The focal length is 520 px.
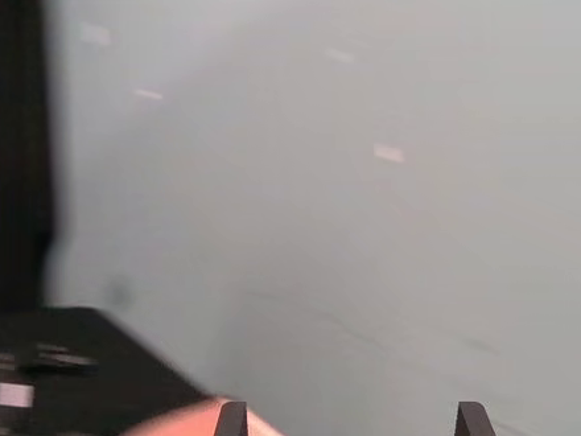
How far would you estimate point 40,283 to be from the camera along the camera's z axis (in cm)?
103.9

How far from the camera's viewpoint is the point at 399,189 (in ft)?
1.585

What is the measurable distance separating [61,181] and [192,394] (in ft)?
1.752

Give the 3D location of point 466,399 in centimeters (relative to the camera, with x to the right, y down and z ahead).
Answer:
(15.3, 15.8, 43.3)

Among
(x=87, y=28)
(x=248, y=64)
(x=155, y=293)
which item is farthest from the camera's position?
(x=87, y=28)

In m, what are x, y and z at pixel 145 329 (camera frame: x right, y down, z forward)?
(-0.226, 0.176, 0.822)

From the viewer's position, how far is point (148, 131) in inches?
31.47

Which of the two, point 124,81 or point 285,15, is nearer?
point 285,15

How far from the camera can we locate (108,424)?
0.605m

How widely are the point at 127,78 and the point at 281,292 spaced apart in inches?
17.93

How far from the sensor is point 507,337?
16.05 inches

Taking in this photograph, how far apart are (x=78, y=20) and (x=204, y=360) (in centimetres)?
64.5

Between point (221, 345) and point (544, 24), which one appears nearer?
point (544, 24)

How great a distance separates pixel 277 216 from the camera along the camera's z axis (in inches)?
23.71

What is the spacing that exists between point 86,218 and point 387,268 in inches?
25.90

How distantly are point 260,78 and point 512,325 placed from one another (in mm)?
391

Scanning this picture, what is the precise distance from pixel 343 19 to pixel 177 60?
0.297m

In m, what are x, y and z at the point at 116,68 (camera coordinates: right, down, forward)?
(-0.274, -0.237, 0.864)

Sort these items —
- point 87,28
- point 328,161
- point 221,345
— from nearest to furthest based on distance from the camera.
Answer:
point 328,161, point 221,345, point 87,28

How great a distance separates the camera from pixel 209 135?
0.692 meters

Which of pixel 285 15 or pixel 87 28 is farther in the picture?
pixel 87 28

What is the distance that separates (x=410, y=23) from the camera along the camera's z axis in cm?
47.4

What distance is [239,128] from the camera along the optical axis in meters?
0.648
